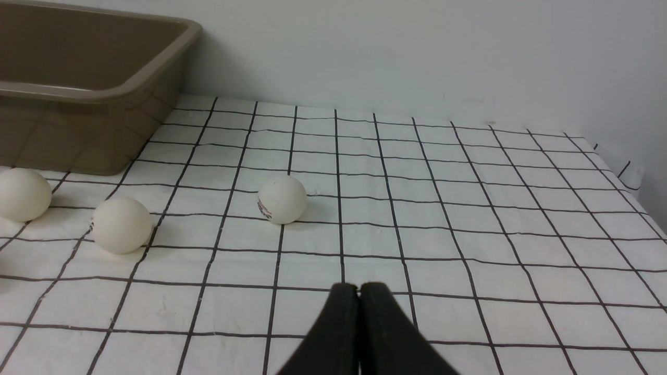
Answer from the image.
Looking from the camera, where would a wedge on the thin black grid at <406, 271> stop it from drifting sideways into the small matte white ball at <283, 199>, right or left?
Left
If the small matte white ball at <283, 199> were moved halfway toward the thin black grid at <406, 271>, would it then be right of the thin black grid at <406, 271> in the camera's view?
No
